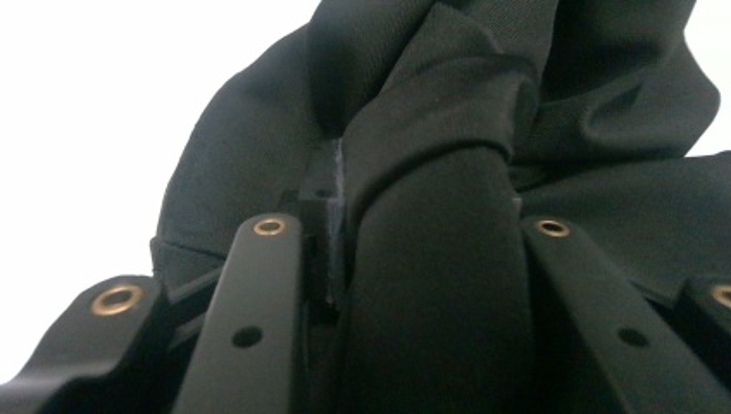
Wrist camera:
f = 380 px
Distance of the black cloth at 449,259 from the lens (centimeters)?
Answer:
Approx. 6.5 centimeters
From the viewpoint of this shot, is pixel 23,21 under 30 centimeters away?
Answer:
Yes
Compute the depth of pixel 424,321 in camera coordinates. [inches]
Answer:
Approx. 2.5 inches
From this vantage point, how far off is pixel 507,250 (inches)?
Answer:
Approx. 2.6 inches
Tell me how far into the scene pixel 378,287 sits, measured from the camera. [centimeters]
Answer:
Approx. 6.7 centimeters
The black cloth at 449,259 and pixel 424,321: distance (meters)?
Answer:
Approx. 0.011 meters
